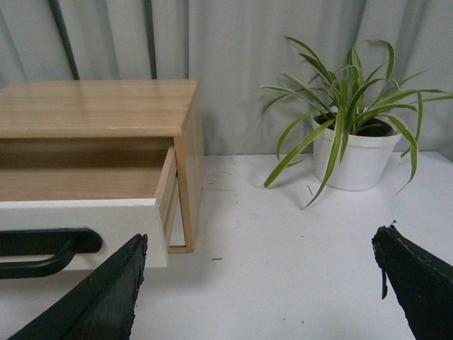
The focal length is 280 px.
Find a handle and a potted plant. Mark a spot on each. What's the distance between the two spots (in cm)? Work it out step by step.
Handle: at (65, 242), depth: about 22.6 cm
Potted plant: at (350, 124), depth: about 52.6 cm
Gap in the image plane: about 39.0 cm
Depth gap = 52.6 - 22.6 = 30.0 cm
Total distance = sqrt(gap in the image plane^2 + depth gap^2) = sqrt(39.0^2 + 30.0^2) = 49.2 cm
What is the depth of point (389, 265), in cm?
9.2
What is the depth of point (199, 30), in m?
0.54
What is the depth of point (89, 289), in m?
0.07
